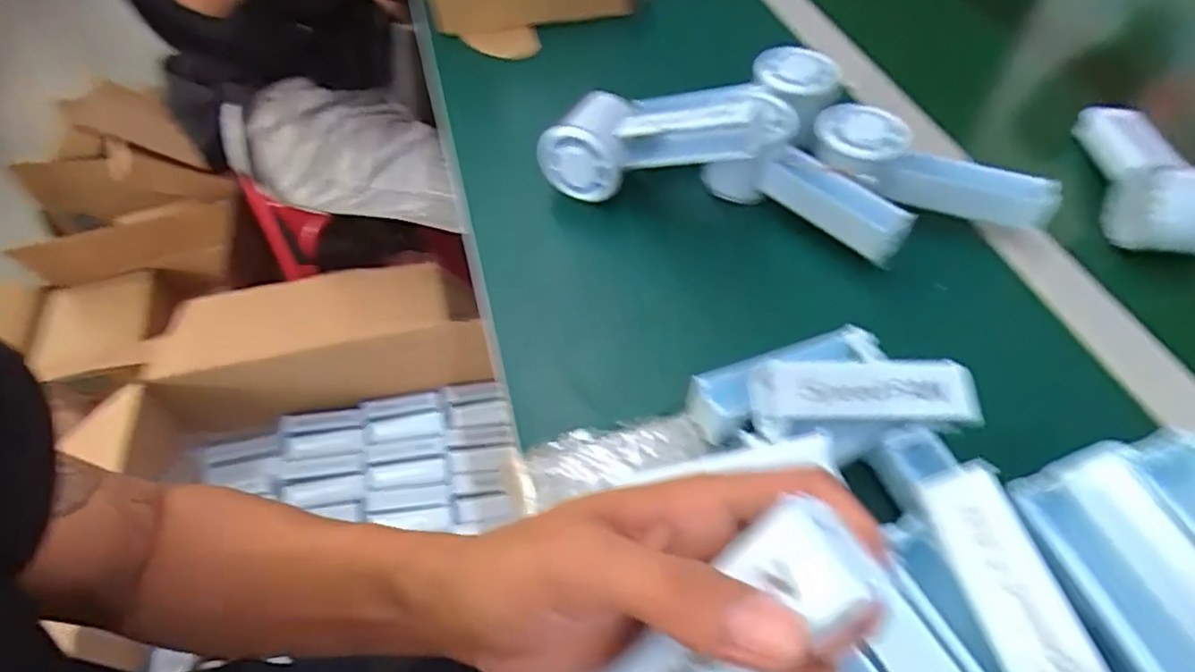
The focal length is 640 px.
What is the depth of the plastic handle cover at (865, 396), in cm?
31.6
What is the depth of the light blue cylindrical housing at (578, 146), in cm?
46.0
